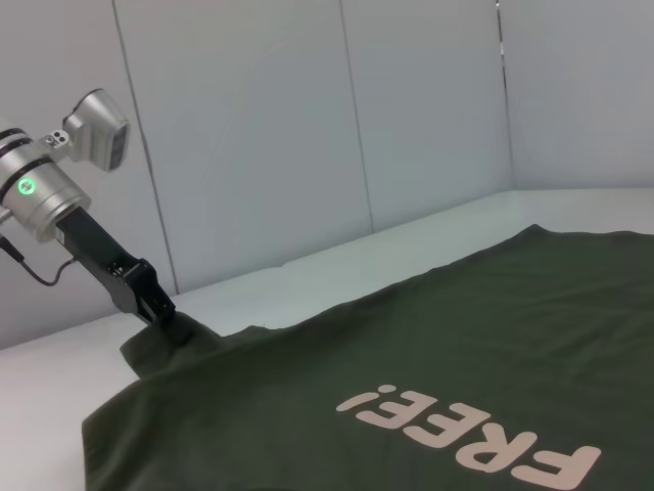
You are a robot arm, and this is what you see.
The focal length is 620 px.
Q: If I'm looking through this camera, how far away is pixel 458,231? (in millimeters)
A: 1000 millimeters
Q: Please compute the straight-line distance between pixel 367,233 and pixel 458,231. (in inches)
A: 7.4 inches
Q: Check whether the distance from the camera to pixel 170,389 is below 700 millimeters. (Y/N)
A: Y
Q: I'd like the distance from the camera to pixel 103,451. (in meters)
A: 0.424 meters
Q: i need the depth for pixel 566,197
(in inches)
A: 44.5 inches
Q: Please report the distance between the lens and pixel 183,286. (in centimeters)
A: 92.1 centimeters
